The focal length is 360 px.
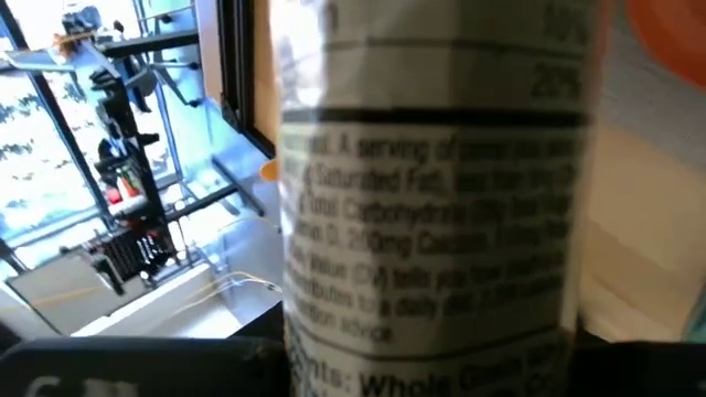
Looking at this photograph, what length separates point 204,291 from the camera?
459.2cm

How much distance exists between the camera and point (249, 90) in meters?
0.627

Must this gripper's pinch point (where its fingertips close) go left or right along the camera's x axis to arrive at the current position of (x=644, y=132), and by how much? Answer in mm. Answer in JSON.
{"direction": "right", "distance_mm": 212}

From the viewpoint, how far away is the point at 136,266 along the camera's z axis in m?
2.170

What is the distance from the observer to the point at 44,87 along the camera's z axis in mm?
2680

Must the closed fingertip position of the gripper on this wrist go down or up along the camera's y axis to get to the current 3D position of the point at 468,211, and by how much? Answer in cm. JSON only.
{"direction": "up", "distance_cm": 1.8}

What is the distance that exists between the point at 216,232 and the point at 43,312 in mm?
1646

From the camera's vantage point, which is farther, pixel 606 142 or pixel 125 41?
pixel 125 41

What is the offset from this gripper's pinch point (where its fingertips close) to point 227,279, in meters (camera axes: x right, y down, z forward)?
(-1.596, 0.935, 4.290)

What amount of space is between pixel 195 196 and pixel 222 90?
3437mm

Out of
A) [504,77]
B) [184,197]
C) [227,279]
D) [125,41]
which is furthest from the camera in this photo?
[227,279]

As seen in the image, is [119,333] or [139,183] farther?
[119,333]

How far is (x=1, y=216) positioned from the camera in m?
2.905

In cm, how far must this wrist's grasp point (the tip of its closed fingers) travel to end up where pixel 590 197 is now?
29.5

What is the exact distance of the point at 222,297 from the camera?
15.497 ft

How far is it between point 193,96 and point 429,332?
3.139 meters

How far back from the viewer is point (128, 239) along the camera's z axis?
2.040 m

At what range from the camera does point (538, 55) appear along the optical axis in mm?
48

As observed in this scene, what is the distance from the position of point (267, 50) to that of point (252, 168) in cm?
223.3

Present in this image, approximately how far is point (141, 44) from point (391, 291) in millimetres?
2171

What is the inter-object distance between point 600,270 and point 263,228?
2894 mm

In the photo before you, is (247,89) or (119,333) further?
(119,333)

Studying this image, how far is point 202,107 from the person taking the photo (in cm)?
279.2

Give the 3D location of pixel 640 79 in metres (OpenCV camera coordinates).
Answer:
(0.208, -0.090, 0.259)

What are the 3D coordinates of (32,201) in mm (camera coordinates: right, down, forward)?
(-2773, -10, 3025)

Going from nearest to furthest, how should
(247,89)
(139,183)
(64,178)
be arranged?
(247,89) < (139,183) < (64,178)

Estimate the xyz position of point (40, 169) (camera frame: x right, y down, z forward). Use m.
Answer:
(-2.646, -0.277, 2.956)
